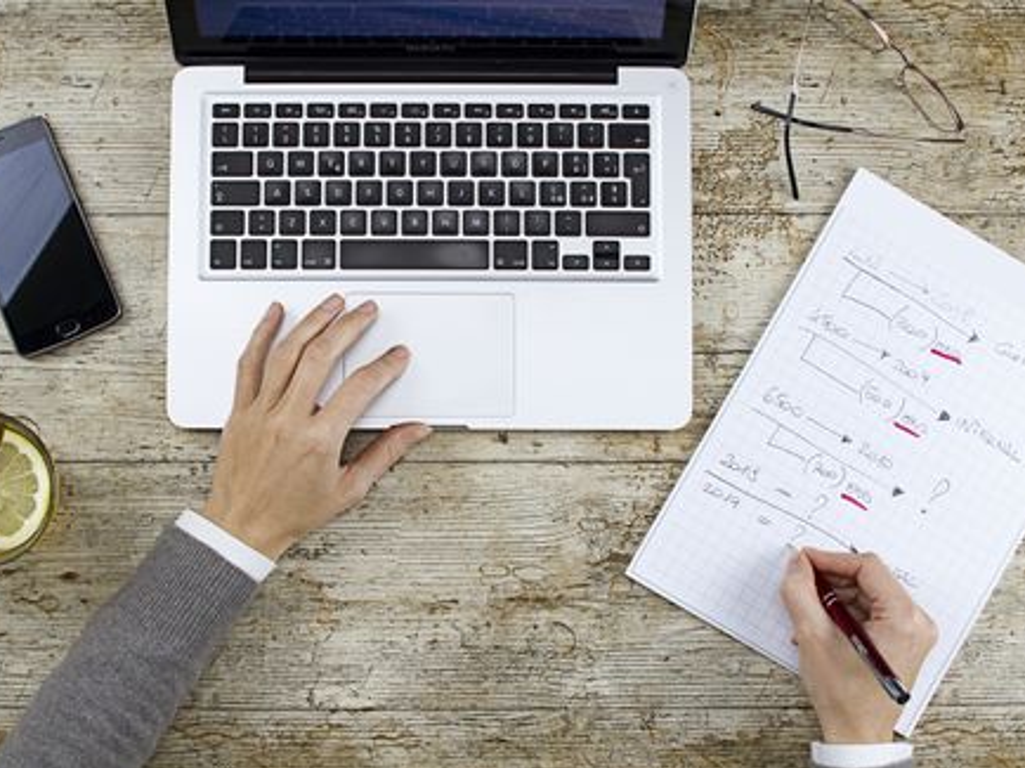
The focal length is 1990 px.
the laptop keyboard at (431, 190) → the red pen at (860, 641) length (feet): 1.2
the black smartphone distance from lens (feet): 4.0
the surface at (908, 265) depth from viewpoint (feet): 4.0
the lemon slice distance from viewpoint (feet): 4.0
